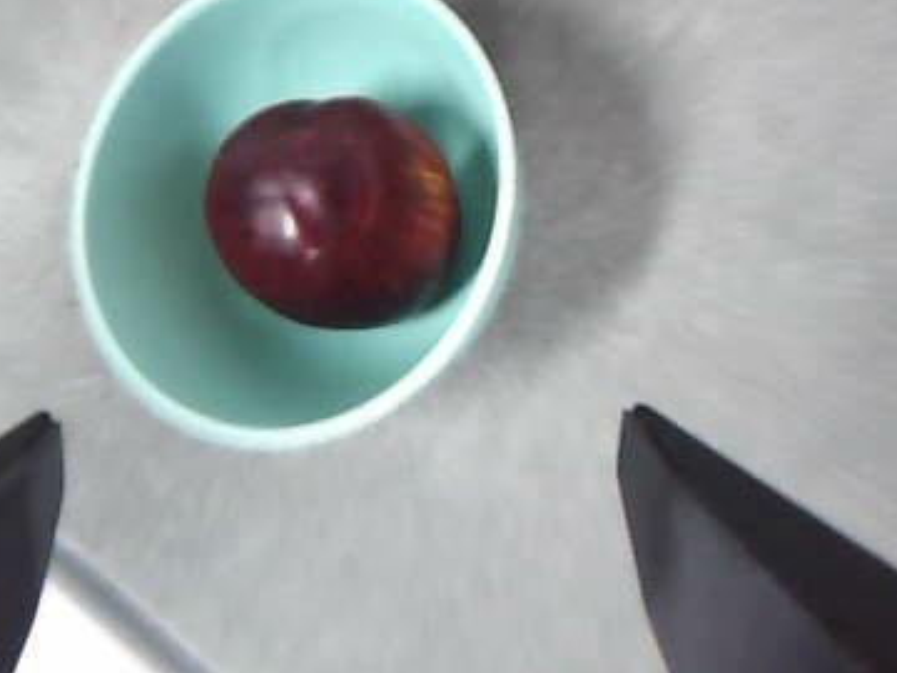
* **the bowl seen at column 148, row 250 forward offset from the fingertips along the approach axis:** 190 mm
* **the bowl seen at column 148, row 250 offset from gripper (L/R):** 56 mm to the left
